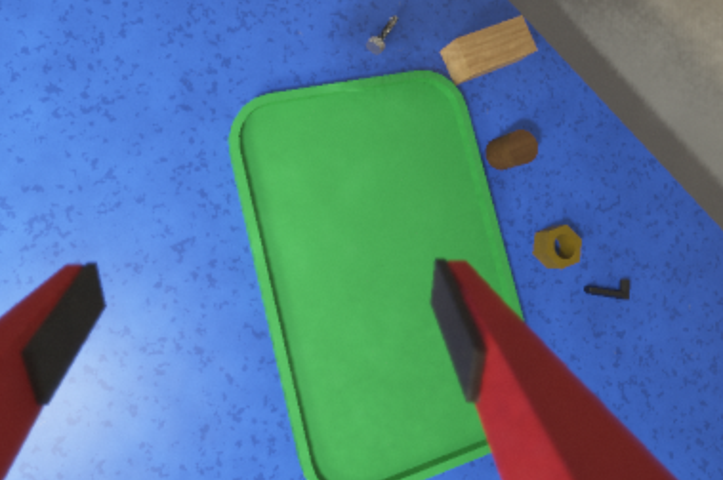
Given the gripper's current pointing direction, how far ahead of the fingertips is the nut located at (565, 244)? Measure in inches.
10.9
Aligning with the block located at (487, 50). Lateral correction? Vertical correction? Measure in inches. Count left and down as positive.
-6.1, 0.0
Lining up with the bolt located at (378, 40) — what's the left/right and up/down move for the gripper? Measure in inches. Positive means left and down.
-2.6, -0.4
How far away from the viewer does the bolt located at (378, 40) sit? Measure in inches.
15.7
What move do the gripper fingers need, in their own frame, to reach the hex key located at (609, 290)? Measure in inches. Use signs: + is left and down and forward.
-10.5, 7.4, 10.4
Tell me the distance between the camera and the spot at pixel (567, 88). Measure in inches.
17.9
How far do I need to slide sideways to line up with the nut located at (565, 244)? Measure in inches. Use signs: + is left.
-8.9
